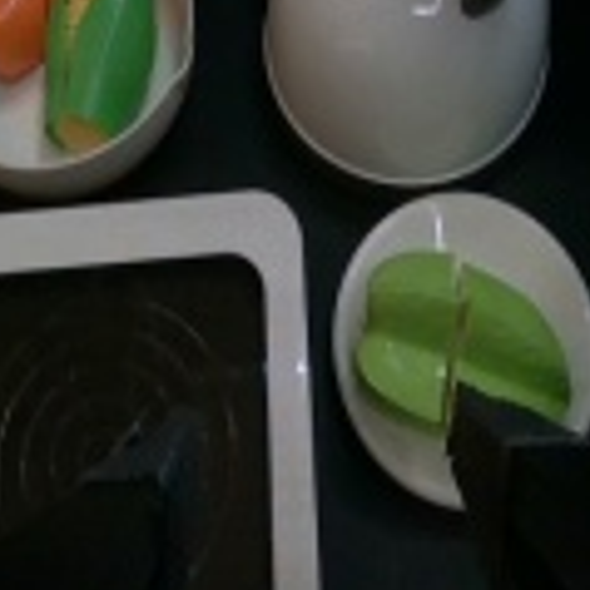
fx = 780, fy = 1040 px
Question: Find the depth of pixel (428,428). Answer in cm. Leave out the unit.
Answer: 25.6

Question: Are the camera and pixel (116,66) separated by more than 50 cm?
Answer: no

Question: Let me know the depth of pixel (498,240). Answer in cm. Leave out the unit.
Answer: 29.2

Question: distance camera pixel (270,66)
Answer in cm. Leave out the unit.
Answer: 32.4

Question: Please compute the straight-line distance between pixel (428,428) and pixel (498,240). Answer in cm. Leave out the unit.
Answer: 6.8

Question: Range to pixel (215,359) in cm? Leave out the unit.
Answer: 26.3

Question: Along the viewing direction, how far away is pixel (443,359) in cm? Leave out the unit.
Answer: 25.2

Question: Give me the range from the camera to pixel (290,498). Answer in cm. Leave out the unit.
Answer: 24.1

